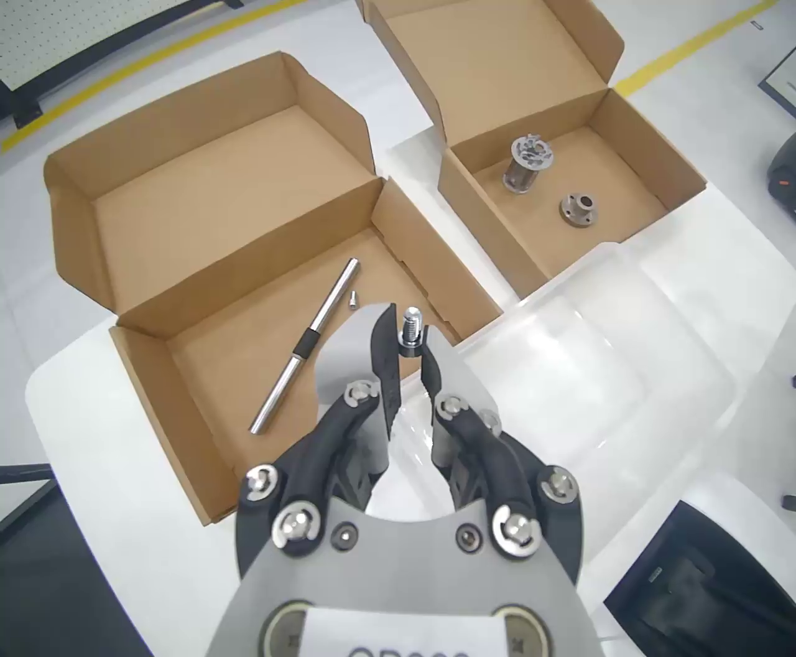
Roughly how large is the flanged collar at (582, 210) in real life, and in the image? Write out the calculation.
Physical size ≈ 5.2 cm
Edges: (559, 210), (596, 210)
Size in the image = 596 - 559 = 37 px
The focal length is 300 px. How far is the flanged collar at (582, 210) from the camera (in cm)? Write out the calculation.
Distance = focal length · physical size / size in the image = 300 · 5.2 / 37 = 42.2 cm
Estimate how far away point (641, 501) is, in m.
0.310
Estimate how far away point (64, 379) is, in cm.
30.9
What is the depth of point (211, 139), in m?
0.374
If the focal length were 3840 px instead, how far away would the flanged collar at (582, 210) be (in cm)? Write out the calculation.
Distance = focal length · physical size / size in the image = 3840 · 5.2 / 37 = 539.7 cm
